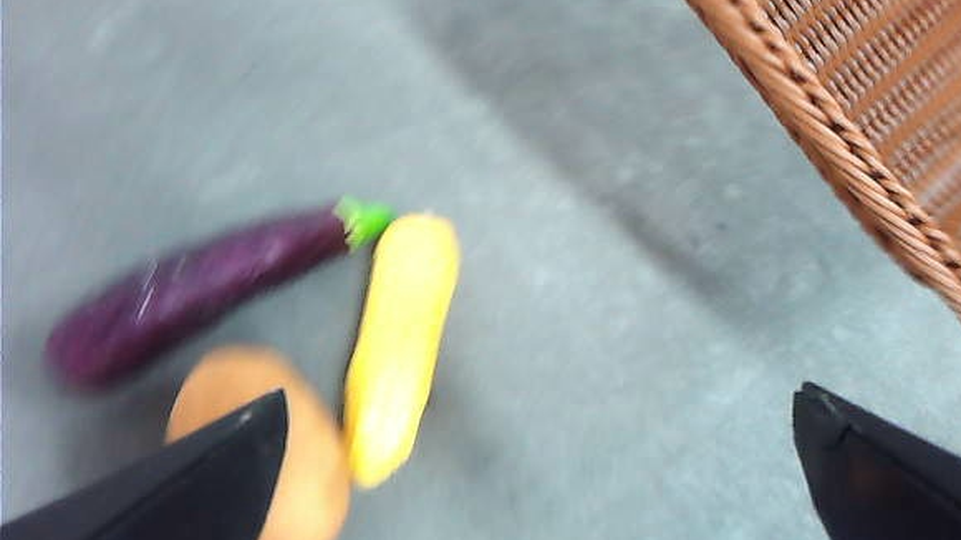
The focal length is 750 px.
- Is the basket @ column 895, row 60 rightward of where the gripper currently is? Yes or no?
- Yes.
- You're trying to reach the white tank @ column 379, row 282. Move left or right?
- I can't spot any white tank.
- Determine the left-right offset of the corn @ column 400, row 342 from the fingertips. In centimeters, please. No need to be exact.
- Roughly 7 centimetres to the left for the corn @ column 400, row 342.
